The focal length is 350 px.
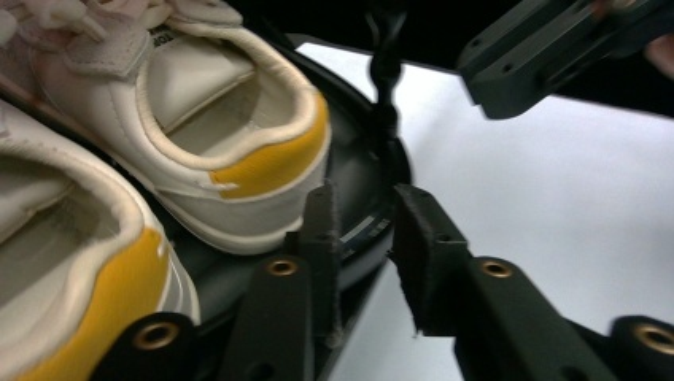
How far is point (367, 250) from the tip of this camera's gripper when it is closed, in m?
0.045

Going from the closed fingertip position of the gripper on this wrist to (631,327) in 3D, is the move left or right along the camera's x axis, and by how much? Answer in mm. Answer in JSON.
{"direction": "right", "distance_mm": 38}

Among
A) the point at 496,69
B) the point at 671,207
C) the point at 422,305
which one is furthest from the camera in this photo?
the point at 671,207

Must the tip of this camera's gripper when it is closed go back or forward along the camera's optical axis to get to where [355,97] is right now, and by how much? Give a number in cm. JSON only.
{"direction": "forward", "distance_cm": 8.6}

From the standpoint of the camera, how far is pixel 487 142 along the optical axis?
1.101ft

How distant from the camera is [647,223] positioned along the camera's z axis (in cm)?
26.6

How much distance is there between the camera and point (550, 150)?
32.3 centimetres

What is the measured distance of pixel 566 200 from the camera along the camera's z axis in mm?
284

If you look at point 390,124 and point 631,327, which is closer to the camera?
point 631,327

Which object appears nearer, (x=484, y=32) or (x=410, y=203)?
(x=410, y=203)

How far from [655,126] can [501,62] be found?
316 mm

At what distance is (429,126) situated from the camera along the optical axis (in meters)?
0.358

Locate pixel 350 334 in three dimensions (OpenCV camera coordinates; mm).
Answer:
(9, 94, 226)

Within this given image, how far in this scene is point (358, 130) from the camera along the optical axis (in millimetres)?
196

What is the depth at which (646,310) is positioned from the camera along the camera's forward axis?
224mm

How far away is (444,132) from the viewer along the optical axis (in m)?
0.350

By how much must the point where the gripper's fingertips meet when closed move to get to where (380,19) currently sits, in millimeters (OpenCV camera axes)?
(9, -79, 30)

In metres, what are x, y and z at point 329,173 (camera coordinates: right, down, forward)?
(-0.004, -0.009, 0.184)

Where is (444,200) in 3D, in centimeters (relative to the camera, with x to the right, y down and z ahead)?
(9.1, 0.8, 29.3)

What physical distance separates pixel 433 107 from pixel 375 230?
0.858 ft

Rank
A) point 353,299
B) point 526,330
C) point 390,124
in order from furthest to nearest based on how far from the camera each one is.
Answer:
point 353,299 → point 390,124 → point 526,330

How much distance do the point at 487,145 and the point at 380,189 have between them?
20.4 cm

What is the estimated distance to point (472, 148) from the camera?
1.089 ft

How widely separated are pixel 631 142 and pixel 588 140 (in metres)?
0.037

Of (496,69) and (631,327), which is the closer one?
(631,327)

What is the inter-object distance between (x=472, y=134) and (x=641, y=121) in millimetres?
165
